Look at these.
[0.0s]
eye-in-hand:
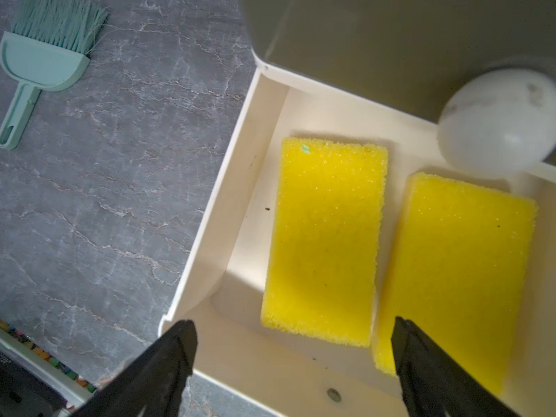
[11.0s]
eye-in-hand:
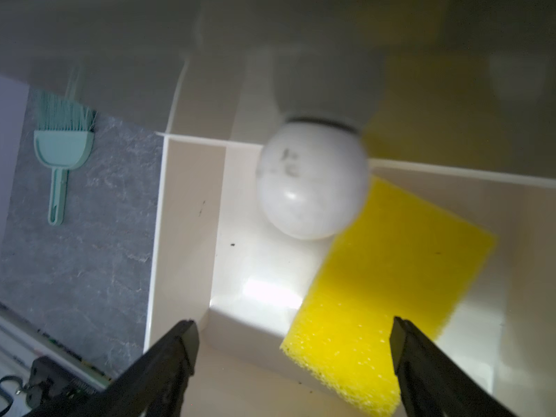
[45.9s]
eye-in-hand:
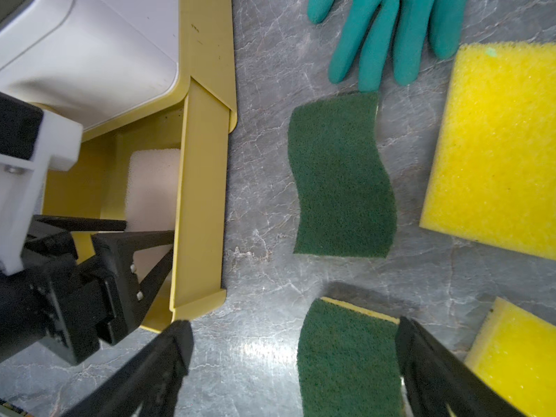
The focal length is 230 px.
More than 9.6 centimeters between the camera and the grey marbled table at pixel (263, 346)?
yes
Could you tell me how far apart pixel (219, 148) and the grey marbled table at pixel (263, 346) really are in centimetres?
17
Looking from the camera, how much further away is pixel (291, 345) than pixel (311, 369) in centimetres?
3
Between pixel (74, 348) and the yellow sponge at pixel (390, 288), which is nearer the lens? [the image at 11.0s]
yellow sponge at pixel (390, 288)
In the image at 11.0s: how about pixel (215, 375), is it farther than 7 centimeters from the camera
yes
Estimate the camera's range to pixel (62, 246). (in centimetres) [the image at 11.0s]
36
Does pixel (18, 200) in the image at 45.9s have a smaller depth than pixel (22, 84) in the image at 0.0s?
yes
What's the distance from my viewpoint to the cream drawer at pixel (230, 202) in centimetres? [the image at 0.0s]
14
